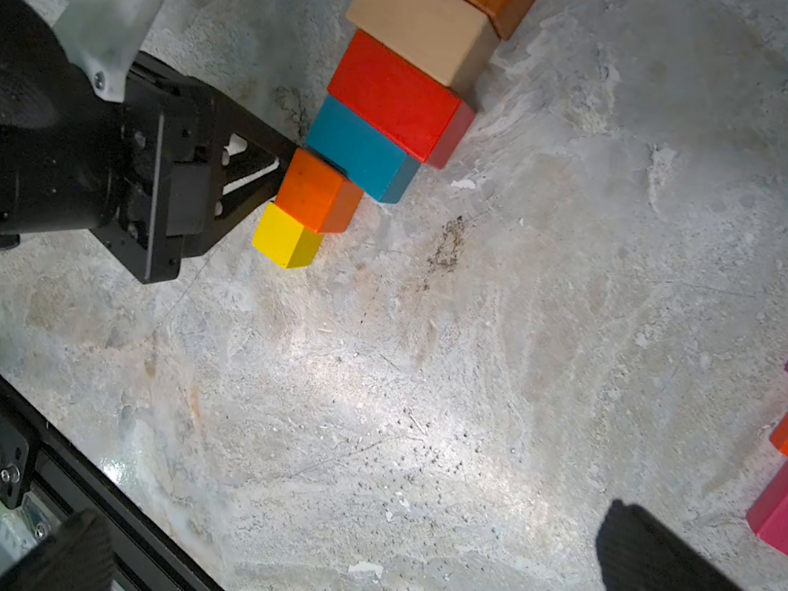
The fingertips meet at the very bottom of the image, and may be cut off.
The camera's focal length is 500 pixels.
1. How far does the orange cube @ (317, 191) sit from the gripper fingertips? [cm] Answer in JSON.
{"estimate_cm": 17}
